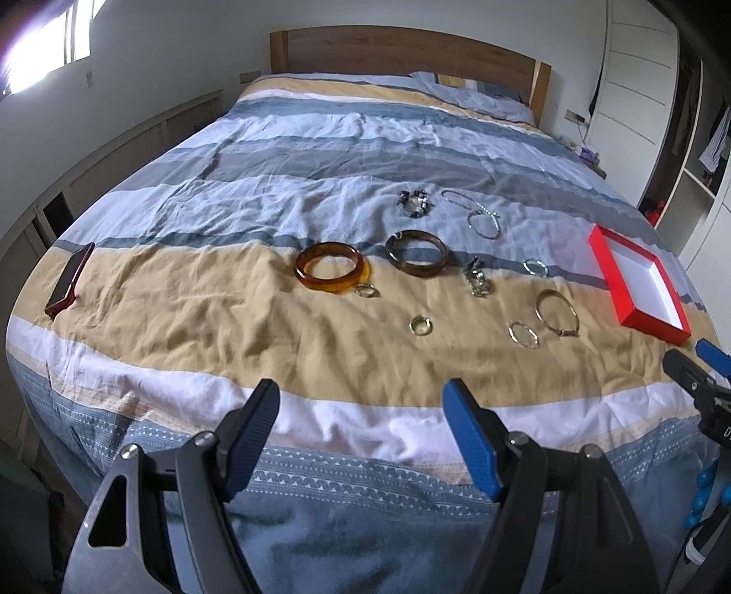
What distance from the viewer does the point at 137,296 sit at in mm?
267

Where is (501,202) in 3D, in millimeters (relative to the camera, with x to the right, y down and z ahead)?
(252, -191, 437)

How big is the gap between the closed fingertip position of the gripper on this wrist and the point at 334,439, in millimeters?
90

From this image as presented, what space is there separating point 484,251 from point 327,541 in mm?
349

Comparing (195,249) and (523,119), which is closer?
(195,249)

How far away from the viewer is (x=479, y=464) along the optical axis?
0.071 m

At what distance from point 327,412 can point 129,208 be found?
556 mm

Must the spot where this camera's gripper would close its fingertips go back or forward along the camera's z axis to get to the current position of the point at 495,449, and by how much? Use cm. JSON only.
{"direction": "back", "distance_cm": 6.3}

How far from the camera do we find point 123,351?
0.224 metres

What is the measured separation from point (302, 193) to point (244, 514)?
40.8cm

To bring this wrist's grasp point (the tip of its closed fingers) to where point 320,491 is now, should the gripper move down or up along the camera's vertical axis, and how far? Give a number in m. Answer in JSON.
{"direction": "down", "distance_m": 0.074}

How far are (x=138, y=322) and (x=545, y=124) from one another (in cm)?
240.0

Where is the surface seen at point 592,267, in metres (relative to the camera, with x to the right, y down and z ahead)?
(0.380, -0.067, 0.343)

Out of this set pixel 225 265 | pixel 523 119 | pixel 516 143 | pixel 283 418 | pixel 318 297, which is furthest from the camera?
pixel 523 119

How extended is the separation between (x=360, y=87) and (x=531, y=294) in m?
1.398

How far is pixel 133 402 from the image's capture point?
0.603 ft

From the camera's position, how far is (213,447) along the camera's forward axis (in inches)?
2.59

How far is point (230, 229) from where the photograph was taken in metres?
0.338

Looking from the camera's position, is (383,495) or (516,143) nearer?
(383,495)

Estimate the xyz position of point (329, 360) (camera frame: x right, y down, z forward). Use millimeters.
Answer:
(-26, 43, 227)

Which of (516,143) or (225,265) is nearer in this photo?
(225,265)

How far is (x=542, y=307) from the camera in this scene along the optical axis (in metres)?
0.283

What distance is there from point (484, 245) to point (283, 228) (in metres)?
0.267

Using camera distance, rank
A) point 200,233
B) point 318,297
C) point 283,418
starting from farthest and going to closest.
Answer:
point 200,233
point 318,297
point 283,418

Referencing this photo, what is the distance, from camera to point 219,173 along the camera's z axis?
468mm

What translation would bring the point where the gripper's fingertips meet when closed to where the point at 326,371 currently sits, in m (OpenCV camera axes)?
(-0.028, 0.016, 0.092)

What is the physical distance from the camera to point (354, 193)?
0.407 meters
